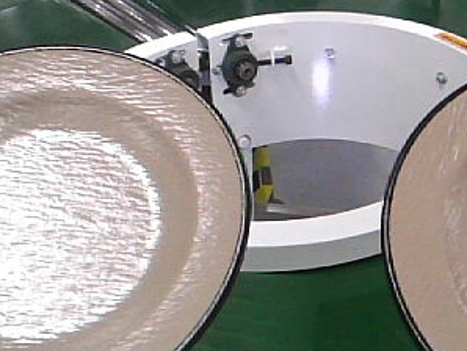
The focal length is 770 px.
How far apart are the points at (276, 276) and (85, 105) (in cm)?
35.9
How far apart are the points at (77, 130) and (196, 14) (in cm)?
95.4
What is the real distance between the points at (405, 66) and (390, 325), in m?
0.61
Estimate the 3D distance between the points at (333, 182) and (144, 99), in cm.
183.8
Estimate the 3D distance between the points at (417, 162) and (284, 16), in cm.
88.2
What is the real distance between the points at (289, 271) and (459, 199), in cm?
38.2
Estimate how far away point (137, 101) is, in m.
0.47
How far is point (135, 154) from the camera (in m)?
0.46
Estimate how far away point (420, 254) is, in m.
0.40
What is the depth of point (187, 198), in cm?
43.7
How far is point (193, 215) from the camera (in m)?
0.43
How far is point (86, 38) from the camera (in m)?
1.33
